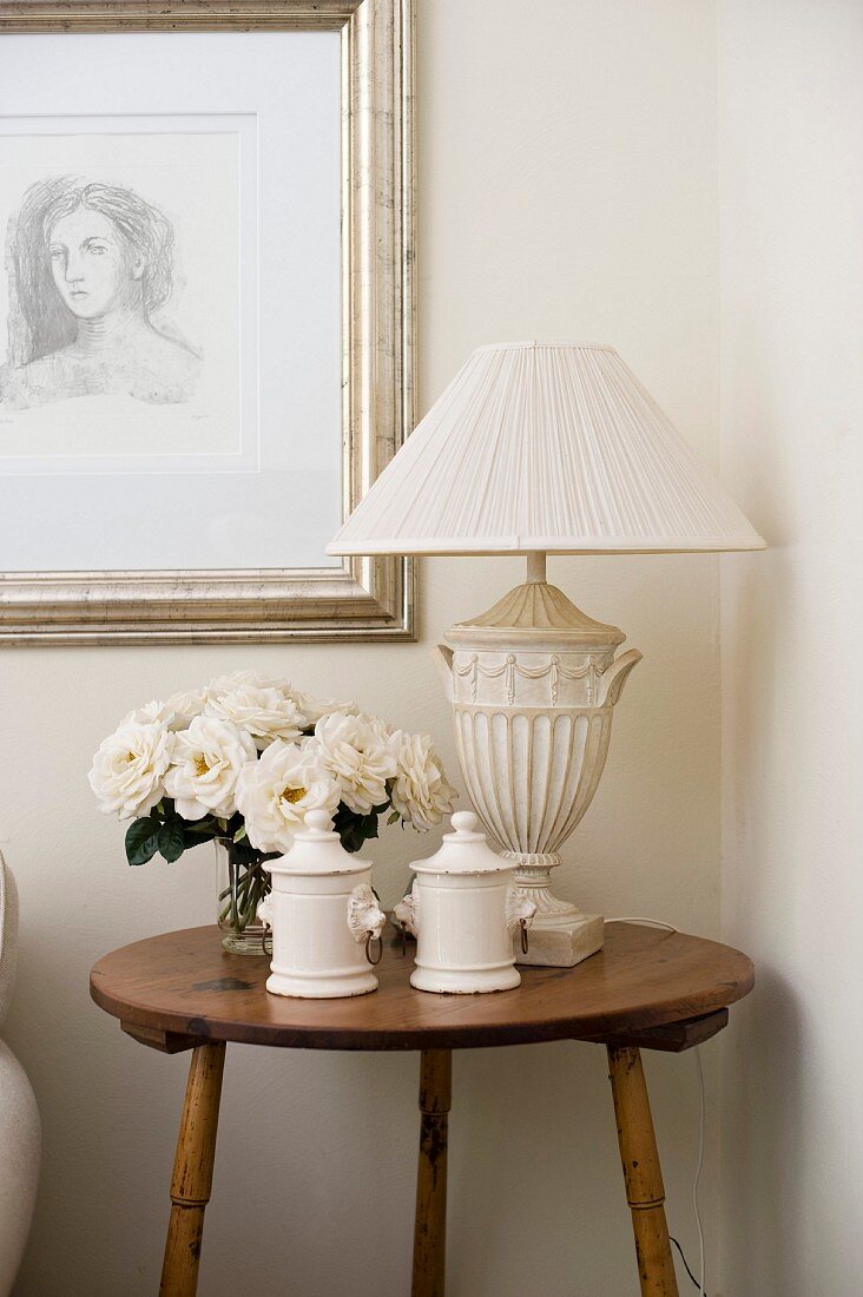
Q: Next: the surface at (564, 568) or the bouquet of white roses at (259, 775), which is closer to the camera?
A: The bouquet of white roses at (259, 775).
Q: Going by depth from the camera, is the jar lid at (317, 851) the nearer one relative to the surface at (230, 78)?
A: Yes
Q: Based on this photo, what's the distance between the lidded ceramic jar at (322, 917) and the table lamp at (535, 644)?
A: Around 0.32 metres, point to point.
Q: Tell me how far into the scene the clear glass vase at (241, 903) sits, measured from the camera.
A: Looks like 1.80 metres.
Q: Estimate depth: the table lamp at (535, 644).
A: I'd estimate 1.70 metres.
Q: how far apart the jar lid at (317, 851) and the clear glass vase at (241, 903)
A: About 0.22 metres, straight-line.
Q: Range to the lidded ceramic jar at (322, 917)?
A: Approximately 1.61 metres.
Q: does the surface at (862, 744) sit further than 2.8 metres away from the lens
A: No
